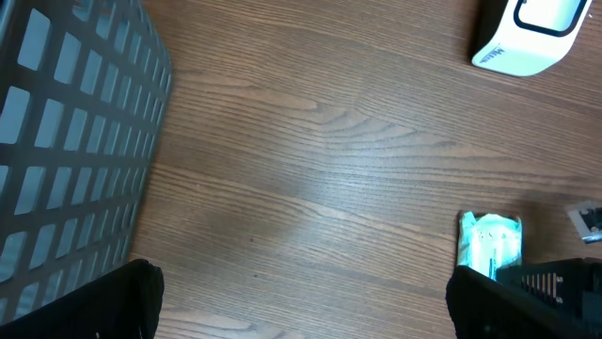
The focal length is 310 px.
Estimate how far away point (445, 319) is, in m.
0.390
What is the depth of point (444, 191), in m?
0.395
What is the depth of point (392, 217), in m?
0.389
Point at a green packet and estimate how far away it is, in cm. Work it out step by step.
Location: (490, 240)
Edges: (458, 244), (521, 249)
Apparent size = sqrt((521 - 458)**2 + (249 - 244)**2) = 63 px
True size ~ 7.5 cm
Depth = focal length * true size / apparent size = 310 * 7.5 / 63 = 36.9 cm
